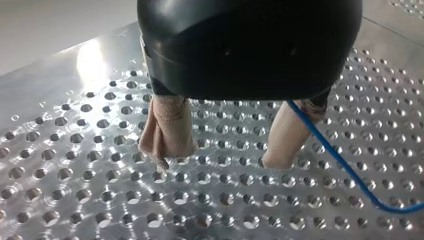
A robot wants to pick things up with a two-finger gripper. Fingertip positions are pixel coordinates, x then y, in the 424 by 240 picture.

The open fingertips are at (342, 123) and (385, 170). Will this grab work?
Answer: No

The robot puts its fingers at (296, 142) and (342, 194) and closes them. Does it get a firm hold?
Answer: Yes

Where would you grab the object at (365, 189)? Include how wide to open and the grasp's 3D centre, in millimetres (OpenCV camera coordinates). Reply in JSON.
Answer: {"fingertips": [[292, 144], [385, 206]], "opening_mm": 68, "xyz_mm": [79, 29, 200]}

